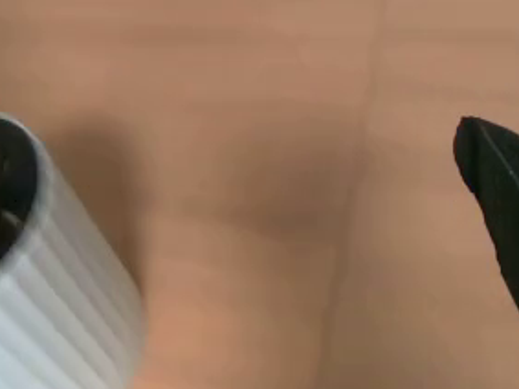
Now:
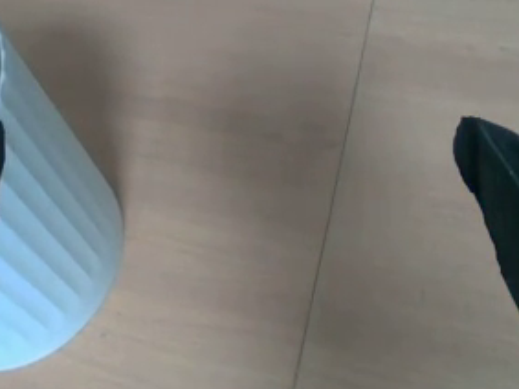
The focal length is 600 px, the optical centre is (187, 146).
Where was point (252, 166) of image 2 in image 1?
[260, 259]
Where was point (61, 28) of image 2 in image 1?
[86, 133]
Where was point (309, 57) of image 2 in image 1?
[310, 158]
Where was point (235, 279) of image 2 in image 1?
[247, 368]
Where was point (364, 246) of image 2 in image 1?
[365, 335]
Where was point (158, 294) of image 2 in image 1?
[176, 382]
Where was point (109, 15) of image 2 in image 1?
[129, 121]
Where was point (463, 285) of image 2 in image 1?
[458, 371]
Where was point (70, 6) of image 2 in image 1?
[94, 113]
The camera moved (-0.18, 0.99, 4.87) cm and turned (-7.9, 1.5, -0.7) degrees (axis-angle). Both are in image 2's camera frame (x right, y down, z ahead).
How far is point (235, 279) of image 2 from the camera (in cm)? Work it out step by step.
In image 1: (247, 368)
Lens distortion: small
With the camera's turn undone = (247, 368) rotated by (7.9, -1.5, 0.7) degrees = (227, 278)
Shift in x = 227 - 235 = -8 px, too small to triangulate
Depth by eye ≈ 39.6 cm
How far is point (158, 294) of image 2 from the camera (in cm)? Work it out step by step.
In image 1: (176, 382)
Lens distortion: small
With the camera's turn undone = (176, 382) rotated by (7.9, -1.5, 0.7) degrees = (159, 291)
Shift in y = 291 - 294 = -3 px, too small to triangulate
Depth by eye ≈ 40.0 cm
